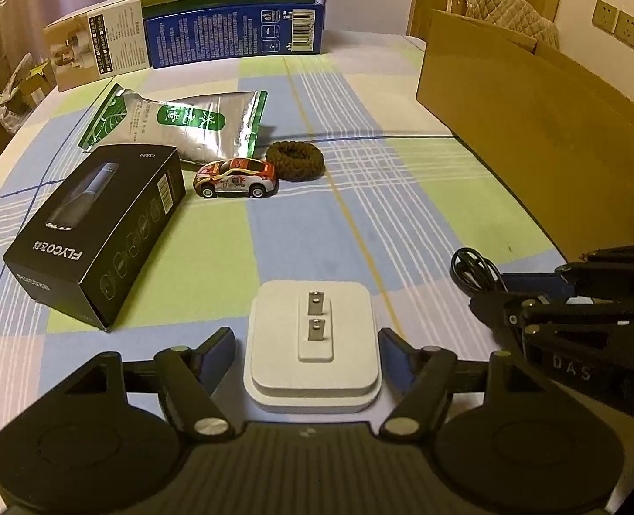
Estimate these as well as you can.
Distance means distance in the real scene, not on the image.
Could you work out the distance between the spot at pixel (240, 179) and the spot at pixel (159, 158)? approx. 6.1 cm
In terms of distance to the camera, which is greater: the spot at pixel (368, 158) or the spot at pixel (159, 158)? the spot at pixel (368, 158)
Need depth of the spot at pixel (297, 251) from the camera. approx. 20.7 cm
